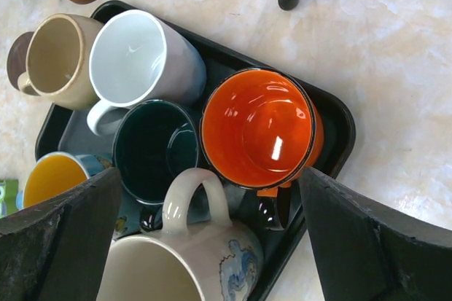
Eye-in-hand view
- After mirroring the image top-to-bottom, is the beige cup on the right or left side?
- left
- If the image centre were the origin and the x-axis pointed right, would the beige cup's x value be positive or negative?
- negative
